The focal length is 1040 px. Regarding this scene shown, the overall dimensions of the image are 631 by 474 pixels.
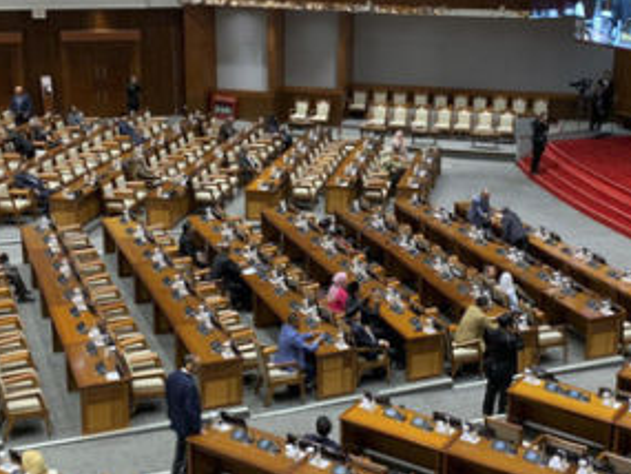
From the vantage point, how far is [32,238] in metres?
15.8

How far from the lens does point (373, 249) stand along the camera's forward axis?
16.5 meters

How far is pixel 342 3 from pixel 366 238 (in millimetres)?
12137

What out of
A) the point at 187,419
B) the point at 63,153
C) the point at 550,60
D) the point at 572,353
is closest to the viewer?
the point at 187,419

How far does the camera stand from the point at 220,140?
24198 millimetres

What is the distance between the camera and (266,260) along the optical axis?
50.0ft

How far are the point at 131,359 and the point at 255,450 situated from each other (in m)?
3.15

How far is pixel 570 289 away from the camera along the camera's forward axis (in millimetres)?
13976

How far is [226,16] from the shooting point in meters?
28.9

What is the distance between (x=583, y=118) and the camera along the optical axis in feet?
92.5

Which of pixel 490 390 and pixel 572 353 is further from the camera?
pixel 572 353

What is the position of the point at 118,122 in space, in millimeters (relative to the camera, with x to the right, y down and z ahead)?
(-4687, -2707, 24812)

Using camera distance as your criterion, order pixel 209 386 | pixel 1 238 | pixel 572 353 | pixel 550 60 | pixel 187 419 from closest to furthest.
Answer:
pixel 187 419 < pixel 209 386 < pixel 572 353 < pixel 1 238 < pixel 550 60

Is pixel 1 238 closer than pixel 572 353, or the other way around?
pixel 572 353

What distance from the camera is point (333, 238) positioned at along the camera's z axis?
16.2 metres

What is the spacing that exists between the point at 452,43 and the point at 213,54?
6675 mm

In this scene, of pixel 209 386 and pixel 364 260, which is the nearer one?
pixel 209 386

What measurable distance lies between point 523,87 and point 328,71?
5.43 meters

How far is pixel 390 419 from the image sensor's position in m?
9.74

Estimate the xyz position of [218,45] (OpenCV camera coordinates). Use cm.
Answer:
(-272, -535, 2920)

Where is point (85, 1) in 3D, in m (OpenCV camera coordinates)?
(-6.05, -6.19, 27.48)

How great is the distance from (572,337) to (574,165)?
31.4ft

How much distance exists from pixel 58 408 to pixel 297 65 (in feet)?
63.7
